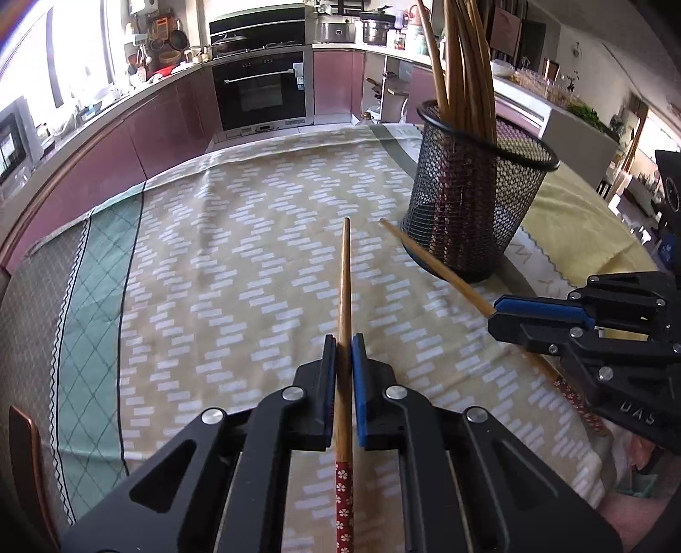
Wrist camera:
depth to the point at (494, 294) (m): 0.159
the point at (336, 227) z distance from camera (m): 0.193
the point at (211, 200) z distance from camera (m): 0.207
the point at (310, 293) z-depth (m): 0.158
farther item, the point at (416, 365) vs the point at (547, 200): point at (547, 200)
